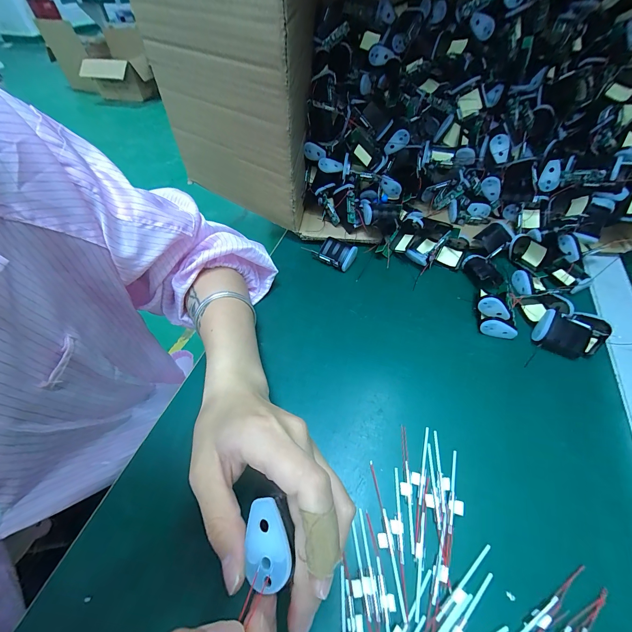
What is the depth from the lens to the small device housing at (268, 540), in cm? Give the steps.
Edges: (268, 496), (268, 595)
Physical size parallel to the image plane: about 4.6 cm
Size in the image = 595 - 496 = 99 px
Focal length: about 300 px
Depth = focal length * physical size / size in the image = 300 * 4.6 / 99 = 13.9 cm
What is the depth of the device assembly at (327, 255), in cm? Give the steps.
Edges: (302, 247), (347, 270)
Physical size parallel to the image plane: about 6.8 cm
Size in the image = sqrt((347 - 302)^2 + (270 - 247)^2) = 51 px
Depth = focal length * physical size / size in the image = 300 * 6.8 / 51 = 40.0 cm
